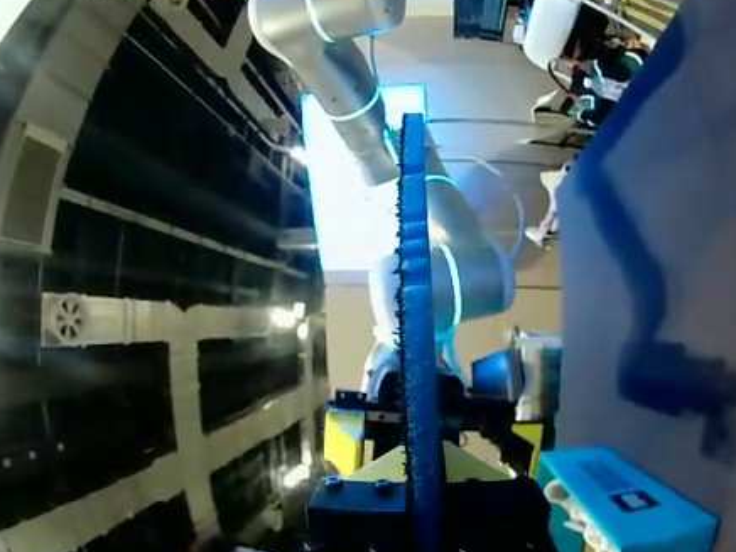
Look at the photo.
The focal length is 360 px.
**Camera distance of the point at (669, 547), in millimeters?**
177 mm

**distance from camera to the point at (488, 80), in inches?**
83.3 in

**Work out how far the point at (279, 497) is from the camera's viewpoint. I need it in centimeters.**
508.4 cm

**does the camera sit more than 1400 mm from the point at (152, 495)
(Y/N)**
Y

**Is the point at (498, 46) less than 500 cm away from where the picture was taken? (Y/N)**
Y

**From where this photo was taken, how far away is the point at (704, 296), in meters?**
0.280 m

